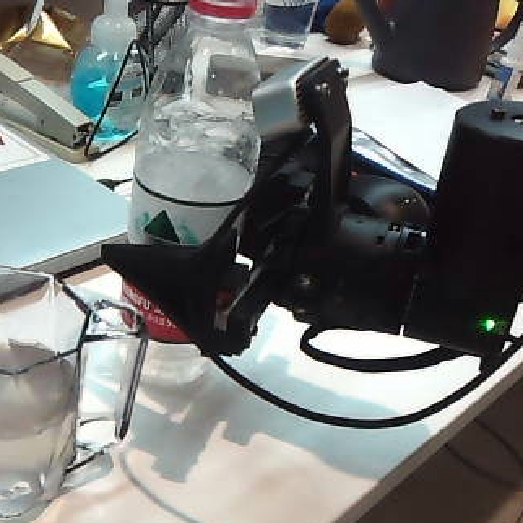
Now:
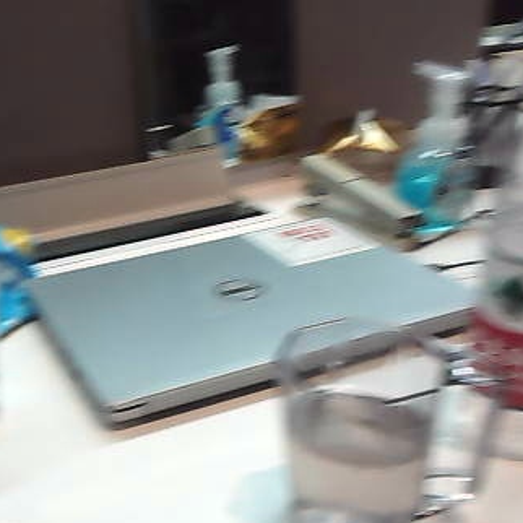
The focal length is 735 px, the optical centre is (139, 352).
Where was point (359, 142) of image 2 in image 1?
[36, 34]
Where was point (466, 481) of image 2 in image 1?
[117, 423]
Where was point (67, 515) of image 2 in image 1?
out of view
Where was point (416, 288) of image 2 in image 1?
[88, 206]
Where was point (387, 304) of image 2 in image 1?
[56, 226]
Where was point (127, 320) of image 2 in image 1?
out of view
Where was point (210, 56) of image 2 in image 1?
out of view
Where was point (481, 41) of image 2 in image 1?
out of view
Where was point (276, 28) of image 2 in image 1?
out of view
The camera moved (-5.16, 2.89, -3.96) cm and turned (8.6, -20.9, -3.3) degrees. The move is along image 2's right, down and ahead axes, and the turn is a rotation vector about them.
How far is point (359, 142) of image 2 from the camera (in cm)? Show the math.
Same point in image 1: (36, 34)
Lens distortion: small
Corrected for the turn = (36, 34) rotated by (-8.6, 20.9, 3.3) degrees = (321, 156)
Disparity in x = 321 − 359 = -38 px
Pixels from centre = 321 − 139 = 182 px
Depth = (focal length × move right − pixels from centre × move ahead) ÷ disparity = (735 × (-5.16) − 182 × (-3.96)) ÷ (-38) = (-3792.6 − (-720.72)) ÷ (-38) = -3071.88 ÷ (-38) = 80.8 cm
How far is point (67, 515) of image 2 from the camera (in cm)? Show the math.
Same point in image 1: out of view, so can't triangulate
Depth by eye ≈ 42.0 cm
